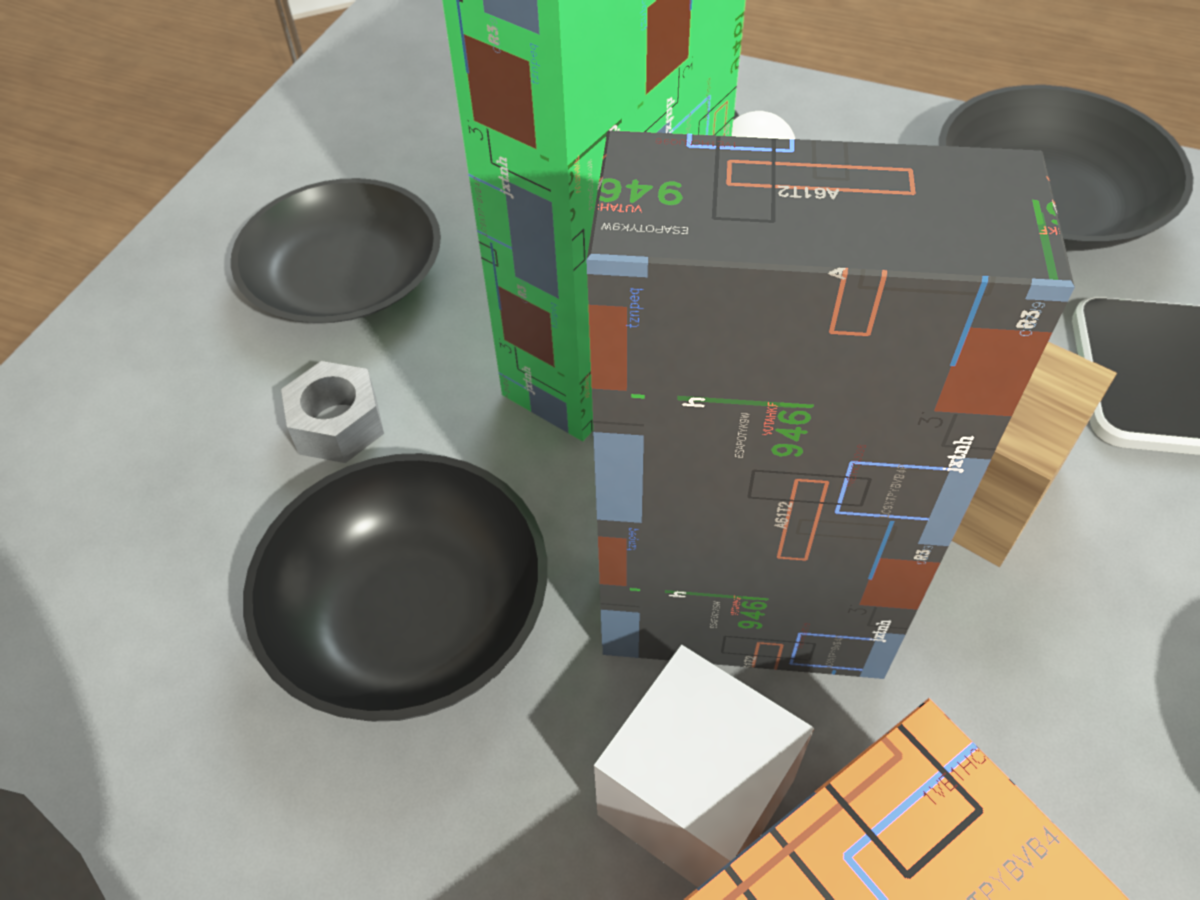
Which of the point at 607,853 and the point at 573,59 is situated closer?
the point at 573,59

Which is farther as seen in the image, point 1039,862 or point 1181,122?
point 1181,122

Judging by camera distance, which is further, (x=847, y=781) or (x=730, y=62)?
(x=730, y=62)

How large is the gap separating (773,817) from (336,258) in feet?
0.936

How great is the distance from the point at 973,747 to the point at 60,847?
199 millimetres

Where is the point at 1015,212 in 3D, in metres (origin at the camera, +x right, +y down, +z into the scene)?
(0.080, -0.046, 0.199)

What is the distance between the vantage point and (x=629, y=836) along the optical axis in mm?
298

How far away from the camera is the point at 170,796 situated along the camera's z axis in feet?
1.015

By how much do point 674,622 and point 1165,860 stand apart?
15.3cm

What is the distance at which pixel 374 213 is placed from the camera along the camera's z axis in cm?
45.3

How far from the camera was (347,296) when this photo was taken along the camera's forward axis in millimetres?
427

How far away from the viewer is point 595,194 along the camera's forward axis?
0.303 metres

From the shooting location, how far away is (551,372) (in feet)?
1.193

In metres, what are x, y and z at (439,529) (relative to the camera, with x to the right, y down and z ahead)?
(-0.055, 0.027, 0.356)

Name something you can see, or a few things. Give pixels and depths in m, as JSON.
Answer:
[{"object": "nut", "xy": [323, 396], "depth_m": 0.391}, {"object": "bowl", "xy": [395, 587], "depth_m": 0.345}]

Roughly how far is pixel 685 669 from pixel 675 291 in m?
0.126

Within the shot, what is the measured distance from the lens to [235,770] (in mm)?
314

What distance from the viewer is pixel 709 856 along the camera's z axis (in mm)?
263
